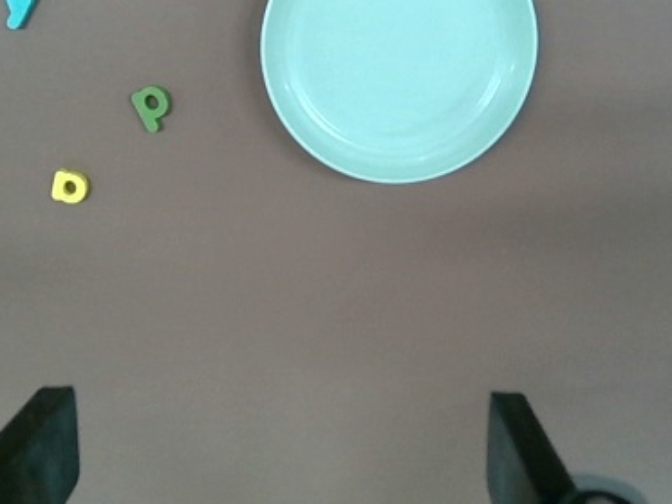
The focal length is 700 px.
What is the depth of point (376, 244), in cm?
56.6
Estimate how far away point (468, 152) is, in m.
0.526
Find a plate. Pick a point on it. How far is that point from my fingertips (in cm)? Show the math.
Where the fingertips would meet: pixel (289, 407), depth ≈ 16.4 cm
Plate: pixel (400, 33), depth ≈ 51.8 cm
Ahead = object depth - fingertip depth = 51.8 - 16.4 = 35.4 cm
Right of the fingertips ≈ 5.9 cm
Down from the fingertips ≈ -14.8 cm
Straight-line distance = sqrt(ahead^2 + right^2 + down^2) = sqrt(35.4^2 + 5.9^2 + (-14.8)^2) = 38.8 cm
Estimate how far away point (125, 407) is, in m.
0.601
